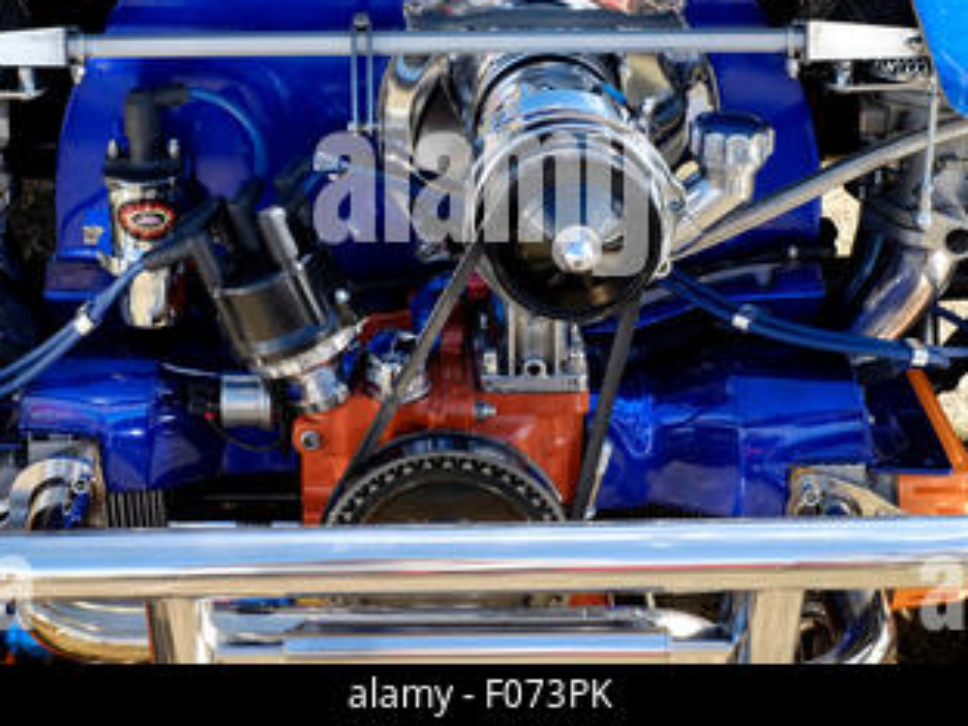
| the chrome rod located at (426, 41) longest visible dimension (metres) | 0.52 |
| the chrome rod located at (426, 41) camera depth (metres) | 1.61 |
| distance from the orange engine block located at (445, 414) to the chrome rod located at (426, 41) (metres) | 0.36 |
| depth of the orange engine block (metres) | 1.84 |
